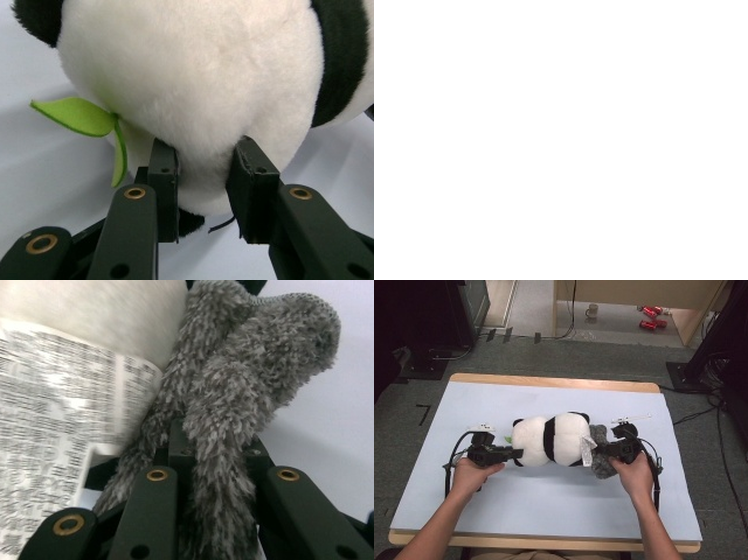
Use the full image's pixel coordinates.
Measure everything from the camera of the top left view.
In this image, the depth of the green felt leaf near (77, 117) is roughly 8.7 cm.
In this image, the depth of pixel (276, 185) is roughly 7.5 cm.
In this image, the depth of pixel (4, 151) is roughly 12.8 cm.
